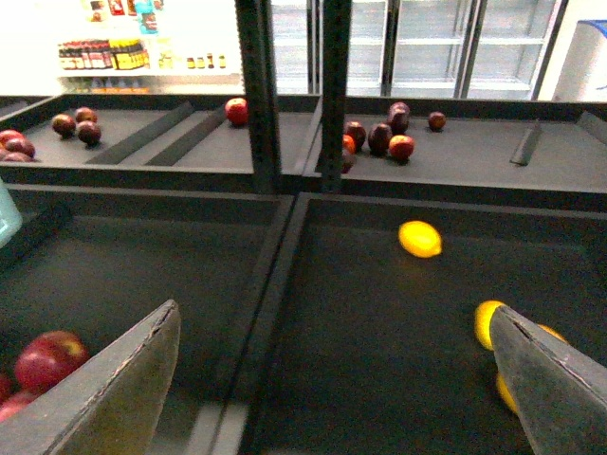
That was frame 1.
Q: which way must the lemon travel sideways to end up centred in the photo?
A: Left.
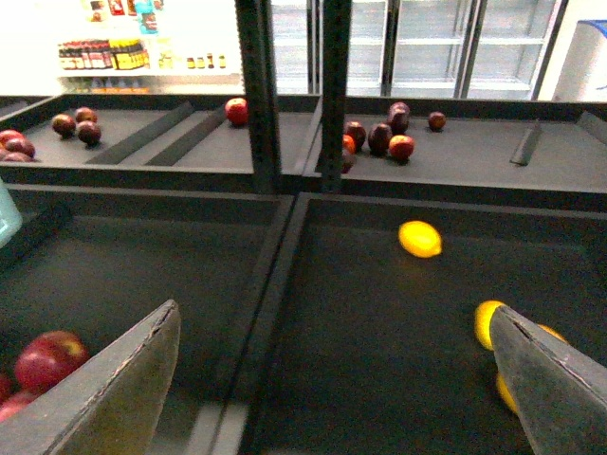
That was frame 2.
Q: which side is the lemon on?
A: Right.
